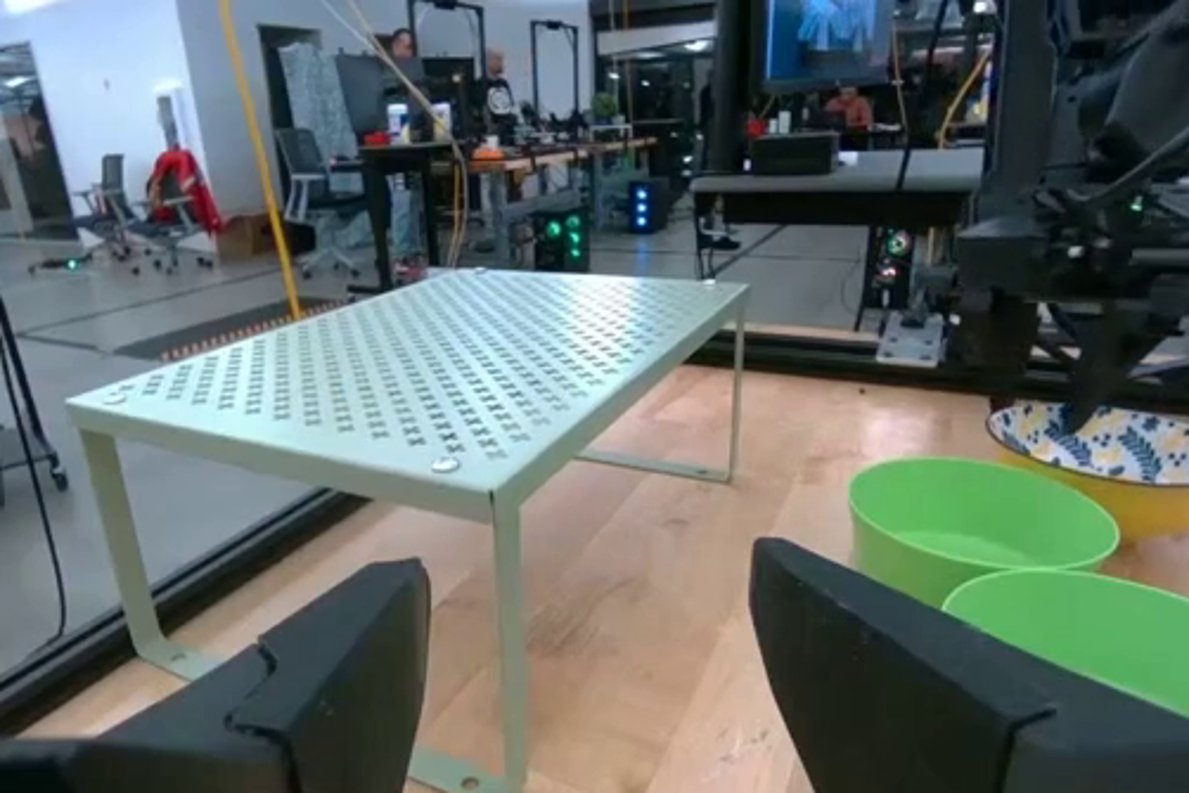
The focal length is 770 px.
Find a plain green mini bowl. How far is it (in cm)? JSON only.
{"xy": [962, 519], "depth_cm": 43.6}
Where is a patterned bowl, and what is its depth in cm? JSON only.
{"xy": [1140, 460], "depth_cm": 46.9}
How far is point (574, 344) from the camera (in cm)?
38.0
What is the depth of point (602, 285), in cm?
49.9
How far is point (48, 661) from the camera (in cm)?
36.0
